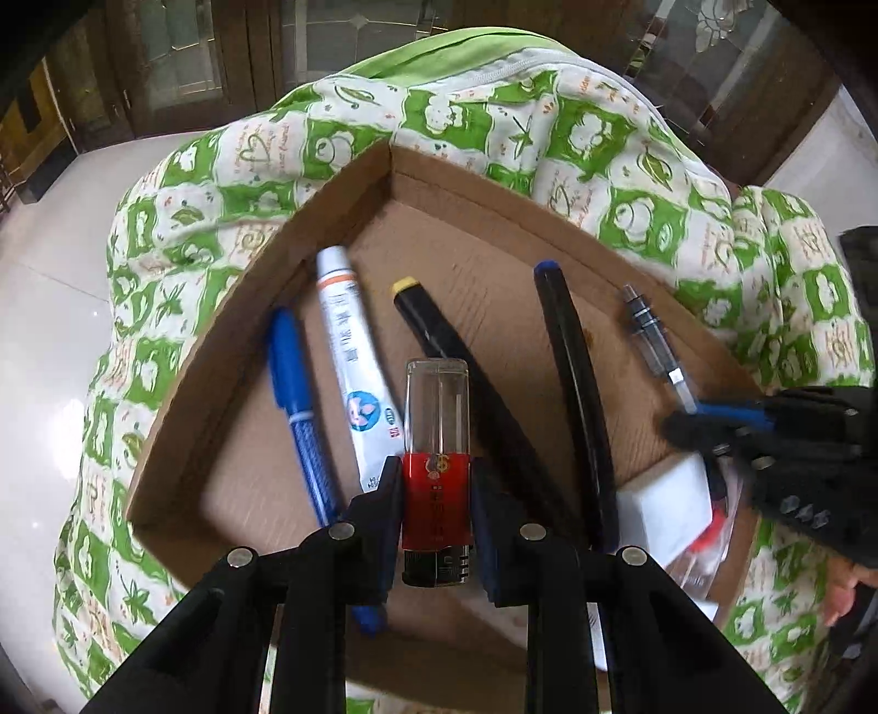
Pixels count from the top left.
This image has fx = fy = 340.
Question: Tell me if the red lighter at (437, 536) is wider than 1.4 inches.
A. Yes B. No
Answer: B

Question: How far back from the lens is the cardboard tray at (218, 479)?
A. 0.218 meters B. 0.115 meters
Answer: B

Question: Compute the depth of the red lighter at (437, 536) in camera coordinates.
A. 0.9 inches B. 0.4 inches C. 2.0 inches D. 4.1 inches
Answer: D

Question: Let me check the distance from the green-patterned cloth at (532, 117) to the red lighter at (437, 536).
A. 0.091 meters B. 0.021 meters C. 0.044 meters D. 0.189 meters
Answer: D

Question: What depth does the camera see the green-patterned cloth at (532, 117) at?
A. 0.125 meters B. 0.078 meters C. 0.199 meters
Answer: A

